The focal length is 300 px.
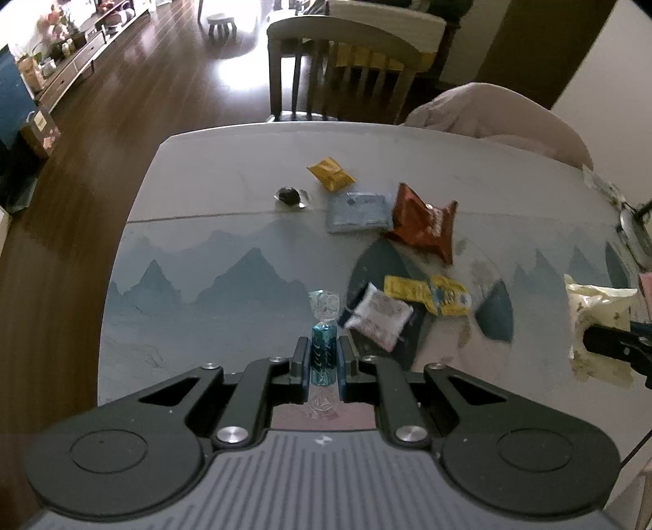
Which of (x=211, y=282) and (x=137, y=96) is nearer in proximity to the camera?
(x=211, y=282)

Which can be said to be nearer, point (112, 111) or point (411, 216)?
point (411, 216)

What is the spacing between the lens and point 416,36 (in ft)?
4.430

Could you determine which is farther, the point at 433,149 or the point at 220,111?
the point at 220,111

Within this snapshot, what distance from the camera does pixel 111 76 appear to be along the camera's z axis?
5.602ft

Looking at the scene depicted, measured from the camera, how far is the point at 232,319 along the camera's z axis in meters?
0.337

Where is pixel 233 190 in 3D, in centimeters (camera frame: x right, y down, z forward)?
(-12.4, -11.8, 40.6)

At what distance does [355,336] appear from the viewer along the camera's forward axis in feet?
1.123

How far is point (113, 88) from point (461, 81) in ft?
8.688

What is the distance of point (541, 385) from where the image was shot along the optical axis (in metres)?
0.334

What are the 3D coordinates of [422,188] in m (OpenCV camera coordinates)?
(0.155, -0.131, 0.440)

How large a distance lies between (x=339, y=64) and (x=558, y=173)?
1540 millimetres

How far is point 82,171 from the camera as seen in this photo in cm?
130.0

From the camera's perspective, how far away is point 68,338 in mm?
974

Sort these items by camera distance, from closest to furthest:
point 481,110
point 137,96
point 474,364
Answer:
point 474,364 < point 481,110 < point 137,96

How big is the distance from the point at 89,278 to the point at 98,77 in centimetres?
205.6

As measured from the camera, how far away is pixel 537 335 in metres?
0.363

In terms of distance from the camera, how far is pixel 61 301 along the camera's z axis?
3.362 feet

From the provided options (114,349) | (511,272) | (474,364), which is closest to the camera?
(114,349)

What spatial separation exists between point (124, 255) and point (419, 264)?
397 mm

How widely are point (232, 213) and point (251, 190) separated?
45 mm

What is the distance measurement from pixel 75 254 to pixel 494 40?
2.778m

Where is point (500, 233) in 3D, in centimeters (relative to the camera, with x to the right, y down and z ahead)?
(28.6, -6.5, 42.6)
